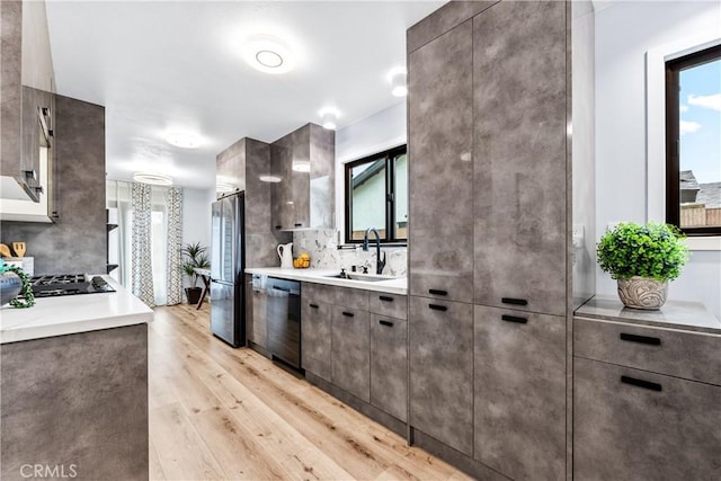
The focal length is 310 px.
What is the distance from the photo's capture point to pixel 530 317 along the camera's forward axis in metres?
1.44

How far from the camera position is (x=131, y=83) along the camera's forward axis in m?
2.61

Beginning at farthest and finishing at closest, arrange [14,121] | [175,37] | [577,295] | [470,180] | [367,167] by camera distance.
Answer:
[367,167] → [175,37] → [470,180] → [577,295] → [14,121]

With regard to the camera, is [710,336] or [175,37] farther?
[175,37]

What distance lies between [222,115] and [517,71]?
9.40 ft

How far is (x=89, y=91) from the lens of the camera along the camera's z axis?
2.72m

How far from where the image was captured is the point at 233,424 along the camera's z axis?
214 centimetres

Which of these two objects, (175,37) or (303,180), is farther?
(303,180)

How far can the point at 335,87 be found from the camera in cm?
269

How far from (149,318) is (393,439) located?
5.35 ft

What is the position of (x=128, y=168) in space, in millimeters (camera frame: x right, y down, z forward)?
(-3924, -1222, 5230)

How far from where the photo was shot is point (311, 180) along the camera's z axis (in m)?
3.46

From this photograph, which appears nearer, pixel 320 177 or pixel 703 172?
pixel 703 172

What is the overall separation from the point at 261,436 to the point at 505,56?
8.58ft

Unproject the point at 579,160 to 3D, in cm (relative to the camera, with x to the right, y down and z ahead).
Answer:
(104, -38, 147)

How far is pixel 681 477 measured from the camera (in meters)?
1.10

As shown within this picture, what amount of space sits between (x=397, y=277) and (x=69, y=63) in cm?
305

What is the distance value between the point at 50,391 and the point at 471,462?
1.86m

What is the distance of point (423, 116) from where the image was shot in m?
1.92

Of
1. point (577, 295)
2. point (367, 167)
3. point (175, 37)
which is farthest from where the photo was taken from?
point (367, 167)

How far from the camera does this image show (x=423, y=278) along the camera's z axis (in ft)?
6.21

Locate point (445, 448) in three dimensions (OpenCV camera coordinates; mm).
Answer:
(487, 1193, 1767)

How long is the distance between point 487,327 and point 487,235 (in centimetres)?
47
